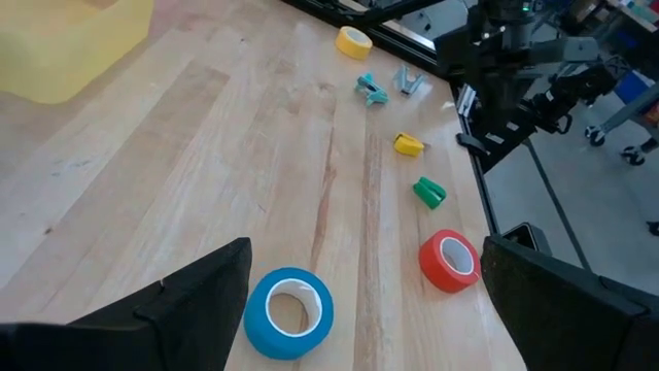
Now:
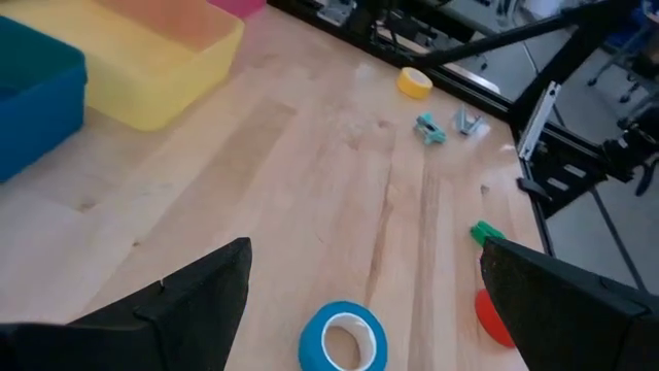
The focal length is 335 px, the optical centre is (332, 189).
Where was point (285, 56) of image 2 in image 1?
[213, 15]
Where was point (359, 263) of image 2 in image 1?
[304, 228]
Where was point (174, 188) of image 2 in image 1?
[91, 166]
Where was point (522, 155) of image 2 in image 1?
[461, 111]
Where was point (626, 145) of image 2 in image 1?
[552, 98]
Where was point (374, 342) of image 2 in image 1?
[320, 304]
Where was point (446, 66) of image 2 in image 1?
[386, 24]
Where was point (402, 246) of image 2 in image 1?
[346, 209]
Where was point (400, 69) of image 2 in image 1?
[338, 28]
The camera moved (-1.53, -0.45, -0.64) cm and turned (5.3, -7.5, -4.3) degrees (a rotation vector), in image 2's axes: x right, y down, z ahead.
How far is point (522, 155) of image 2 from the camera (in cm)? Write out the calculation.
In image 1: (461, 111)
Lens distortion: small
With the camera's turn undone = (461, 111) rotated by (-5.3, 7.5, 4.3) degrees = (516, 151)
Shift in x = 516 − 522 = -6 px, too small to triangulate
Depth ≈ 59.6 cm
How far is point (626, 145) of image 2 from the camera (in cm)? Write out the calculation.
In image 1: (552, 98)
Lens distortion: small
With the camera's turn undone = (552, 98) rotated by (-5.3, 7.5, 4.3) degrees = (622, 143)
Shift in x = 622 − 626 = -4 px, too small to triangulate
Depth ≈ 66.1 cm
